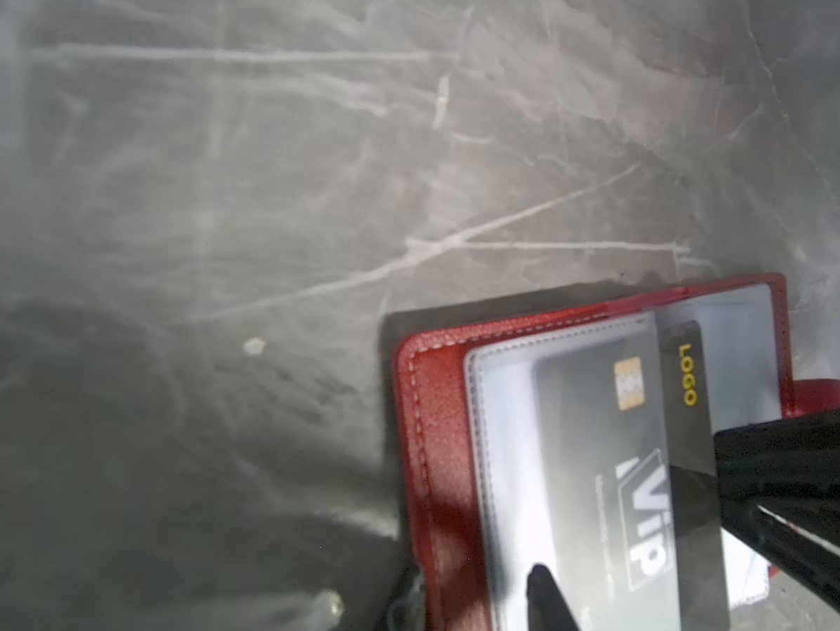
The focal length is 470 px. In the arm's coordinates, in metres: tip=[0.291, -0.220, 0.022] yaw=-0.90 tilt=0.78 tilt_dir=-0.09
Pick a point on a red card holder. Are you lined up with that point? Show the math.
Red card holder: pixel (429, 361)
Where the gripper would land if it went straight down: (482, 579)
Gap right in the image: about -0.012 m
Gap up in the image: about 0.043 m
Image right, in the arm's axes = (cos(yaw), sin(yaw)) = (cos(-0.90), sin(-0.90)) = (0.622, -0.783)
Image up, in the arm's axes = (-sin(yaw), cos(yaw)) = (0.783, 0.622)
Move = gap right * image right + gap up * image up = -0.012 * (0.622, -0.783) + 0.043 * (0.783, 0.622) = (0.026, 0.036) m
New position = tip + move = (0.291, -0.220) + (0.026, 0.036) = (0.317, -0.184) m
Length of the move = sqrt(0.026^2 + 0.036^2) = 0.044 m
Lined up (within 0.02 m)? 0.044 >= 0.02, so no
